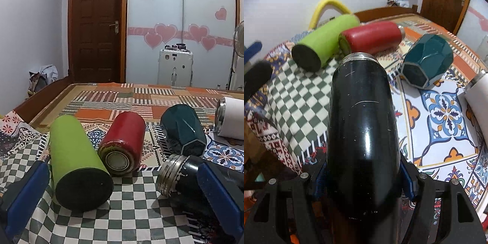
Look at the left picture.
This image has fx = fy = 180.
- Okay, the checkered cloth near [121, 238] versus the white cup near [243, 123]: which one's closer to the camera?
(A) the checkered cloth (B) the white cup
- A
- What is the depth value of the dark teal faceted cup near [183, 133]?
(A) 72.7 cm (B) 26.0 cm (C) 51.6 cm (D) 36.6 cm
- B
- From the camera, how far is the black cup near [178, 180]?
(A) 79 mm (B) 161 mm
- B
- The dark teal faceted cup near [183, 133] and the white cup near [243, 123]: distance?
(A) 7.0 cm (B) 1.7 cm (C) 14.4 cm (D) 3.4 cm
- C
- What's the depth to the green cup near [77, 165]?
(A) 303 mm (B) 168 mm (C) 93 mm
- B
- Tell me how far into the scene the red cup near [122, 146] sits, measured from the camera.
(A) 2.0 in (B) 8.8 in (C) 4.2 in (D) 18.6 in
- B
